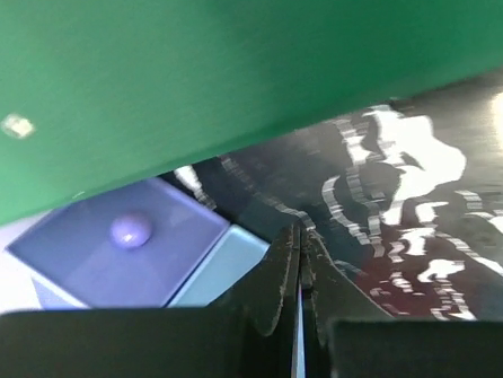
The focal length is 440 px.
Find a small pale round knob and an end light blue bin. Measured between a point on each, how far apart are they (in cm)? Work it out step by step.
Small pale round knob: pixel (132, 229), depth: about 21.4 cm
End light blue bin: pixel (237, 252), depth: about 23.4 cm
Offset across the image: about 5.0 cm
Depth offset = 23.4 - 21.4 = 2.0 cm
Total distance = sqrt(offset across the image^2 + depth offset^2) = sqrt(5.0^2 + 2.0^2) = 5.4 cm
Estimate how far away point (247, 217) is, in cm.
23.7
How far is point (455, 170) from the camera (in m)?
0.16
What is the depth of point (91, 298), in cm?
19.4
